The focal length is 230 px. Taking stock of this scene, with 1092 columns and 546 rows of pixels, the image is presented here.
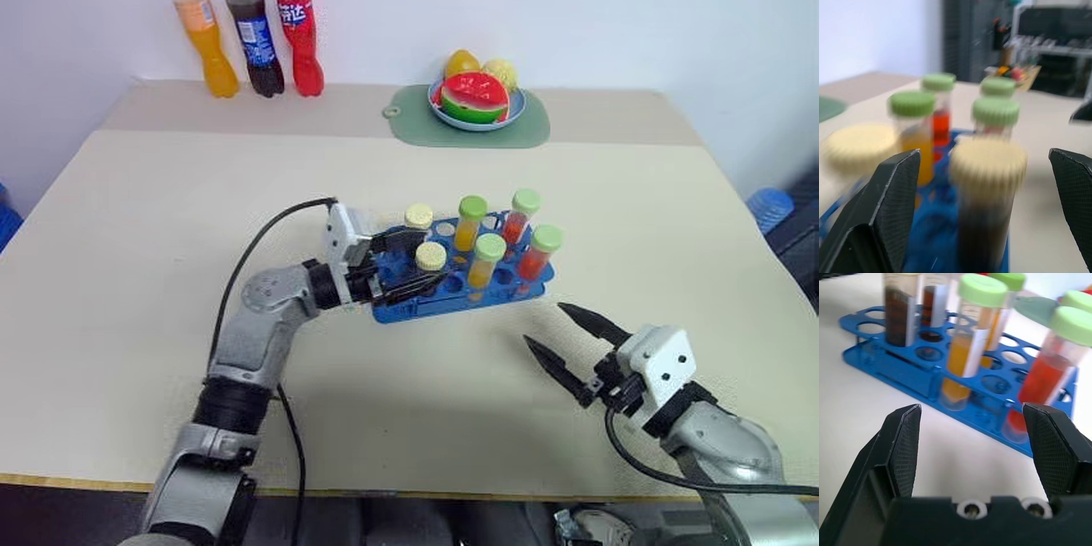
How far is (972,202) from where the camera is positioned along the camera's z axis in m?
0.115

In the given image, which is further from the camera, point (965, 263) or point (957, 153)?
point (965, 263)

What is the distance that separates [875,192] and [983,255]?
0.317ft

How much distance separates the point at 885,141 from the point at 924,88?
0.128 metres

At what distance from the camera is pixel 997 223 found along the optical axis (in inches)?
4.84

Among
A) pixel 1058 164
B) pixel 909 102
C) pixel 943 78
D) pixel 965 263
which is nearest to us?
pixel 1058 164

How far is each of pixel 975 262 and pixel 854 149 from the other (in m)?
0.098

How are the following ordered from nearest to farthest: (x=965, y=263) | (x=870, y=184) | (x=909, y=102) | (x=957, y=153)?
(x=870, y=184), (x=957, y=153), (x=965, y=263), (x=909, y=102)

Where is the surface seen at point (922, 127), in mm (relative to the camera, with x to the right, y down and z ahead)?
(-27, -8, 188)

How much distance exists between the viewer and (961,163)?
4.29 inches

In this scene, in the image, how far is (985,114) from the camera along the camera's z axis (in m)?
0.168

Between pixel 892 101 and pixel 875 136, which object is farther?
pixel 892 101

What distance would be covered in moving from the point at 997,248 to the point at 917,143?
0.337 feet

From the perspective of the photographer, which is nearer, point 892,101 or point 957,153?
point 957,153

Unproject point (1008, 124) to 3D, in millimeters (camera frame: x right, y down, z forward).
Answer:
(42, -10, 175)

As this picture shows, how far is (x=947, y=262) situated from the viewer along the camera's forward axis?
0.147m

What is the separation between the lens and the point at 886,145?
12.4 cm

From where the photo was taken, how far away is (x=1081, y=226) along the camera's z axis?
0.073 meters

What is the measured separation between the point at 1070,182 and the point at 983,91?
163 mm

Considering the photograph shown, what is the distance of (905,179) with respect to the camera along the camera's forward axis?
0.279 ft

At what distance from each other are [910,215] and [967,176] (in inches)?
1.23

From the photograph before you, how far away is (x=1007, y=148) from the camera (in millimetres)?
120

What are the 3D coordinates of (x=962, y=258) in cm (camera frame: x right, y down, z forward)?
(0.5, 7.8, 14.1)
